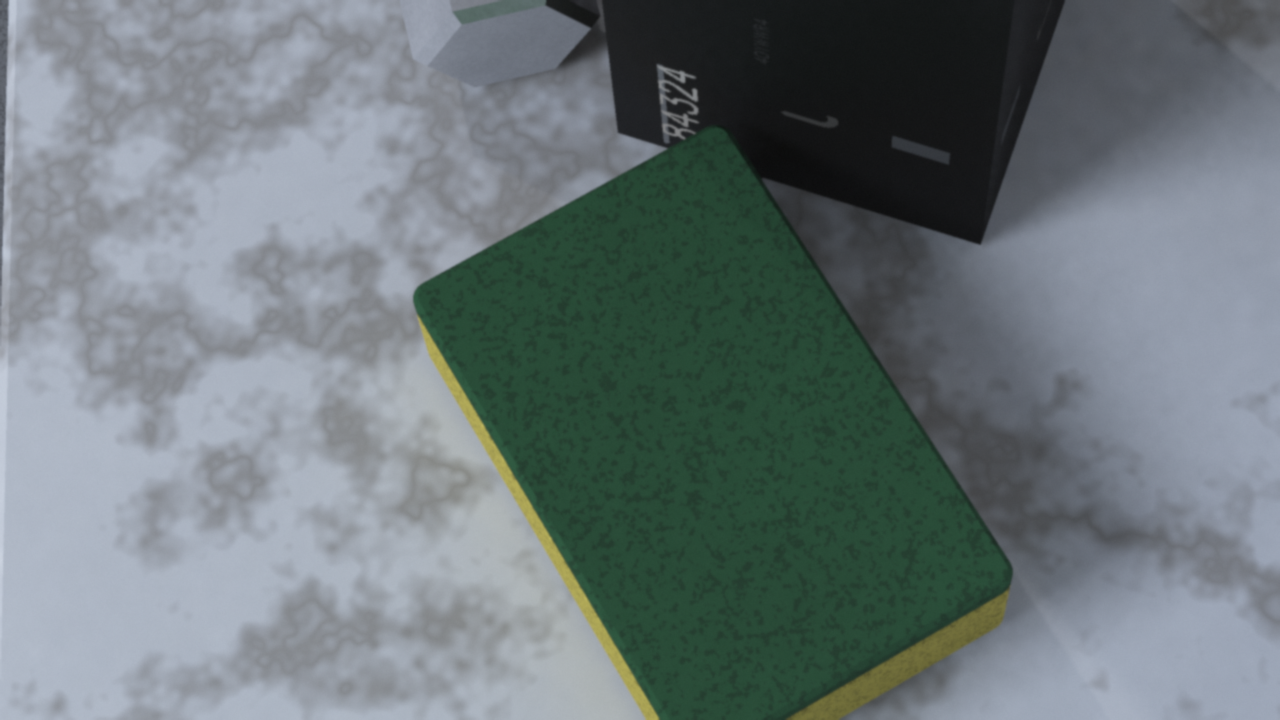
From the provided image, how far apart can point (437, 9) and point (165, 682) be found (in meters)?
0.132

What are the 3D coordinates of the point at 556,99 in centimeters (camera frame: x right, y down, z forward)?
(-1.6, -5.0, 64.0)

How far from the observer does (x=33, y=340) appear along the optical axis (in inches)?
24.72

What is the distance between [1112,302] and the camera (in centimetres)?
62.1

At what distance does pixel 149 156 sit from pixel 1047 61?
17.2 cm

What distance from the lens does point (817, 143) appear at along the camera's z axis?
0.608 m

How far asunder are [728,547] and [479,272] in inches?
2.67

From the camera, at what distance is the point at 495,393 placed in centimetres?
58.9

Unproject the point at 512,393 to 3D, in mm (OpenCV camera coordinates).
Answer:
(-22, 6, 589)

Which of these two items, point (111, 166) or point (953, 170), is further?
point (111, 166)

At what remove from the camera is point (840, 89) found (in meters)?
0.583

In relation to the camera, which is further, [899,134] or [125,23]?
[125,23]

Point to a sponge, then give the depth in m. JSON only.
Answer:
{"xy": [712, 447], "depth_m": 0.584}

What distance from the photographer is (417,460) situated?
0.616 meters

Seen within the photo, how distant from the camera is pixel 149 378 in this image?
0.624 meters

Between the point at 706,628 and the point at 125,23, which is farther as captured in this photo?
the point at 125,23

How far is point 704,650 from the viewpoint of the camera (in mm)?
572

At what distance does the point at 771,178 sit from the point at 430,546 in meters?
0.095
